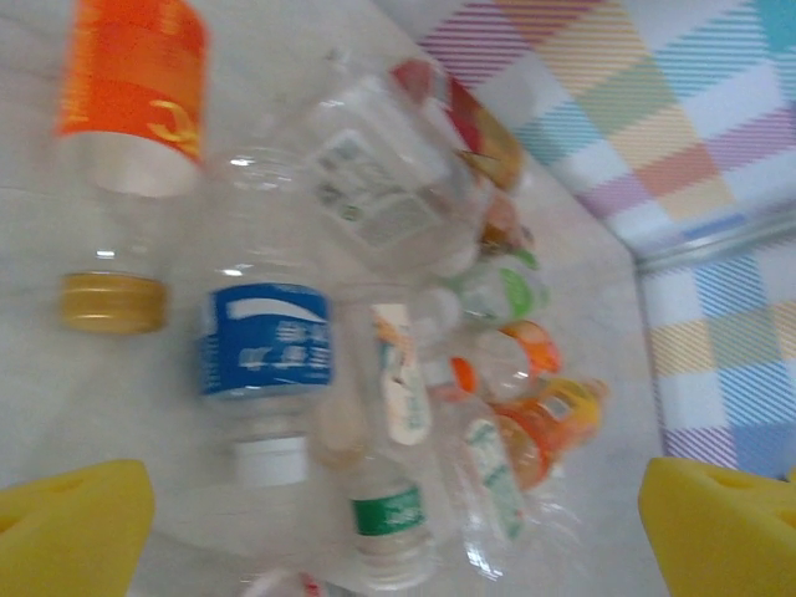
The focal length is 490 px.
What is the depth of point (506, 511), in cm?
30.0
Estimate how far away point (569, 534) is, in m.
0.462
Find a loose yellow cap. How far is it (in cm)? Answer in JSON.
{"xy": [116, 302], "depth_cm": 18.8}
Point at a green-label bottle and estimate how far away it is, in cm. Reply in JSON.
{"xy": [392, 515], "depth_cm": 25.6}
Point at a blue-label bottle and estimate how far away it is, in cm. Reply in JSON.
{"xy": [268, 342], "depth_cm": 21.1}
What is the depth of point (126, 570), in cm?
8.5
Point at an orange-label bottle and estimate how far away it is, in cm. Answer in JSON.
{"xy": [131, 87], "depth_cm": 19.7}
